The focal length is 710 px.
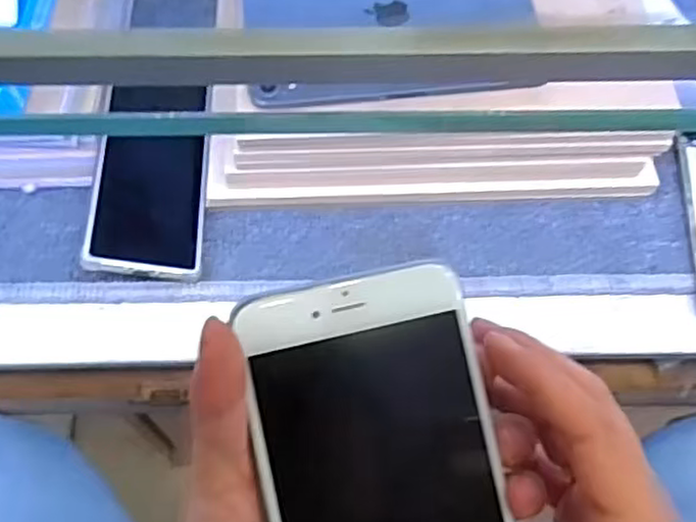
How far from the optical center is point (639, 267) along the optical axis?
0.484m

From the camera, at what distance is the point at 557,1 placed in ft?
1.590

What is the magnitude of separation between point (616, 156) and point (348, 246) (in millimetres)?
194

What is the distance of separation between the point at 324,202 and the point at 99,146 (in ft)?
0.525

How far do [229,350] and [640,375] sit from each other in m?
0.414

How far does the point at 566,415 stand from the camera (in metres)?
0.218

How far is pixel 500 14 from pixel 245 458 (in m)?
0.365

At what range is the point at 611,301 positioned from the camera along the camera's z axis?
472mm

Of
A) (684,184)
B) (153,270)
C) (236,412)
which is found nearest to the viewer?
(236,412)

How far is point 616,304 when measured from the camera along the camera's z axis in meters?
0.471

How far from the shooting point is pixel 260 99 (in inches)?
17.16

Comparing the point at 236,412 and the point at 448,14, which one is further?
the point at 448,14

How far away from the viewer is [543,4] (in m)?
0.487

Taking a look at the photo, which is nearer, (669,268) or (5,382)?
(669,268)

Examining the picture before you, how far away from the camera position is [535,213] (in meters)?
0.498

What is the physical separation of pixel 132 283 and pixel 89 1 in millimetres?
211

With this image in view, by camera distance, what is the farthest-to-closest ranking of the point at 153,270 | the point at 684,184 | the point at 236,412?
the point at 684,184, the point at 153,270, the point at 236,412

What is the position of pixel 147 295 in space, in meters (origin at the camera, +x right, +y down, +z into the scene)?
(-0.134, 0.022, 0.470)

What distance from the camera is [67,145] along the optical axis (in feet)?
1.593

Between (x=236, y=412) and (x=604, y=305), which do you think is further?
(x=604, y=305)

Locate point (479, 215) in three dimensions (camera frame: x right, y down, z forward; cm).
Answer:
(9.2, -3.3, 50.0)

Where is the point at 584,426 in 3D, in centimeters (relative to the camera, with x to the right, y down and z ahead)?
(7.1, 5.0, 21.7)

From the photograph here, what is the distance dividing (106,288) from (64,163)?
9.8 cm
